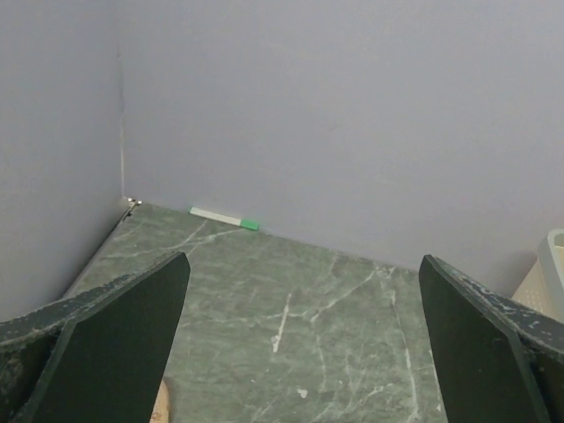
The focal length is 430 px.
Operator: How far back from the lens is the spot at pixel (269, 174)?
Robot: Estimated at 0.690 m.
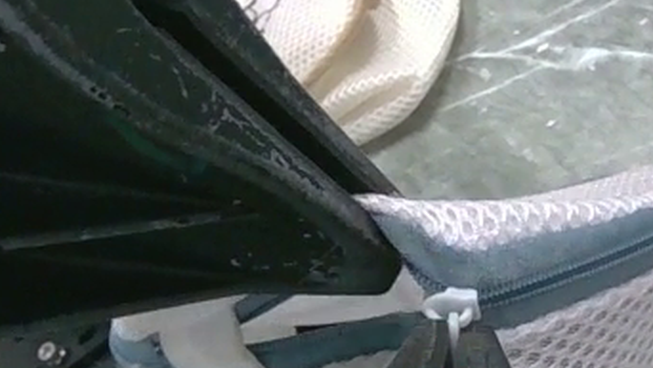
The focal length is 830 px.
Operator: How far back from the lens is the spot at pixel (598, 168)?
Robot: Estimated at 0.364 m.
